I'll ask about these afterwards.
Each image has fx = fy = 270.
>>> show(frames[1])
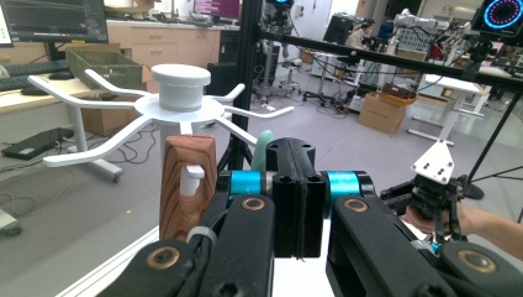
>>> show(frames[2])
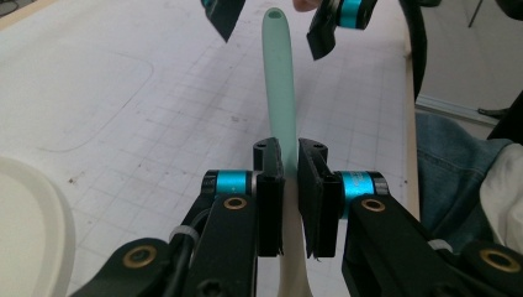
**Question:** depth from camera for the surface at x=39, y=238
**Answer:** 0.17m

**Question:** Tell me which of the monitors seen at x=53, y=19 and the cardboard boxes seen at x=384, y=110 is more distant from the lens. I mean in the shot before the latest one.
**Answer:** the cardboard boxes

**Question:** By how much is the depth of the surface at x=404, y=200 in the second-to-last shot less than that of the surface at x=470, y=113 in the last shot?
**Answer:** 0.76m

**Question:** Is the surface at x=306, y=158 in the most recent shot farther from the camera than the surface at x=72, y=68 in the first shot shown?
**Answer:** no

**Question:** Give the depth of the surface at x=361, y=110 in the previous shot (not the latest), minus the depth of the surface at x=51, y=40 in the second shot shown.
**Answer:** 2.93m

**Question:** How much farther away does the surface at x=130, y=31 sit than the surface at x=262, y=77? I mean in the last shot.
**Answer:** 0.05m

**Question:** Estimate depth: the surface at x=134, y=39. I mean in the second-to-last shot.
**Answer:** 2.57m

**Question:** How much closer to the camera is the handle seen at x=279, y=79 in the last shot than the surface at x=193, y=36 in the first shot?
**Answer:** 3.05m

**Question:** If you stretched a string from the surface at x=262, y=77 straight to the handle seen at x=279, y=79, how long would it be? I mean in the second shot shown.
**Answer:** 0.19m

